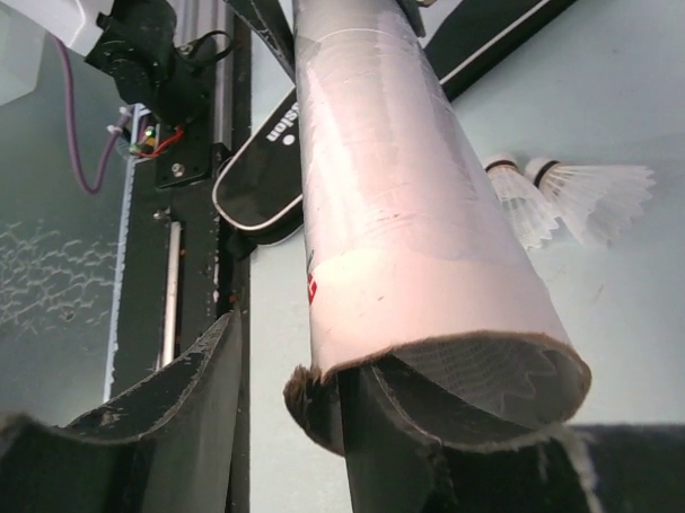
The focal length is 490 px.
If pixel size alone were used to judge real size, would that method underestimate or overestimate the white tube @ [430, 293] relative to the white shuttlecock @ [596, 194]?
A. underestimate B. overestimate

B

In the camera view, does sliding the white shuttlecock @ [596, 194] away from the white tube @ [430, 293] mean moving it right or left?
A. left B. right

B

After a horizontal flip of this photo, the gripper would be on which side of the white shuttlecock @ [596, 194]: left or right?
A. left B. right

B

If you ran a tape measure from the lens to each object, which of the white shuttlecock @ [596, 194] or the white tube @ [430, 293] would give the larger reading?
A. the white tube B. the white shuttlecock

B

